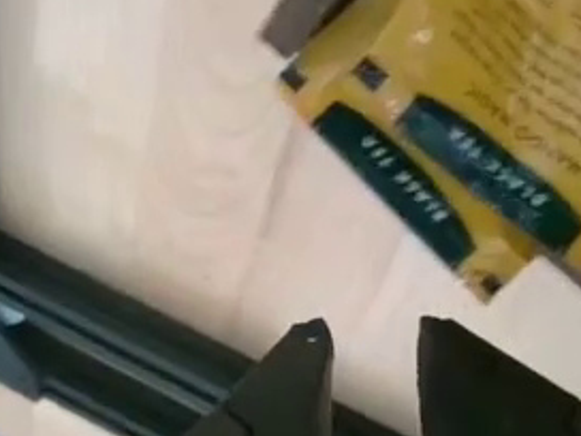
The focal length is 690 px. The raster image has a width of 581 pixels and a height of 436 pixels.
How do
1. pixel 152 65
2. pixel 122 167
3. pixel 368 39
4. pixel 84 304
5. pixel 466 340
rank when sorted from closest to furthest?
1. pixel 466 340
2. pixel 368 39
3. pixel 152 65
4. pixel 122 167
5. pixel 84 304

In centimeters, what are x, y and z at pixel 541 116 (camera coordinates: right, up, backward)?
(4.1, 1.6, -11.1)

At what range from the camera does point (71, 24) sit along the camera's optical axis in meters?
0.216

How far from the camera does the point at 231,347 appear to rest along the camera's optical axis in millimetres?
281

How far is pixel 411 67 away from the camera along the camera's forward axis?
0.371ft

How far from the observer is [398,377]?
25.8 cm

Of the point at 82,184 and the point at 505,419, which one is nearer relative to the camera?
the point at 505,419

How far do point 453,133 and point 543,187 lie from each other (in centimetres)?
1.7

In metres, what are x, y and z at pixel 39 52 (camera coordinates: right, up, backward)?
(-0.082, 0.054, -0.226)

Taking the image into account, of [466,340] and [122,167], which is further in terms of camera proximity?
[122,167]

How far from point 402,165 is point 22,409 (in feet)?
0.991

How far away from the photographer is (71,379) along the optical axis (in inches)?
11.93

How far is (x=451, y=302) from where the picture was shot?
0.228 meters

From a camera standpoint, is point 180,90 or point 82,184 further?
point 82,184

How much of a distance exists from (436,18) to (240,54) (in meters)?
0.098

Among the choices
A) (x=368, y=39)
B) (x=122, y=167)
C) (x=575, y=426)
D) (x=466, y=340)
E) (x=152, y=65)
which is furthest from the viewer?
(x=122, y=167)

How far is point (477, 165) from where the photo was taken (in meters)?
0.115

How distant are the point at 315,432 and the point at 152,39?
0.526 feet

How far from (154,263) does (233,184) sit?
0.189ft

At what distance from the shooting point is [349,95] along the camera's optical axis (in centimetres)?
11.8

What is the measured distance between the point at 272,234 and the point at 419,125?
12.7 centimetres

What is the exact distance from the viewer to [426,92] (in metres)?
0.114

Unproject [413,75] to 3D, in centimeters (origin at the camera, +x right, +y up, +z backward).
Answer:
(2.0, 2.3, -11.4)
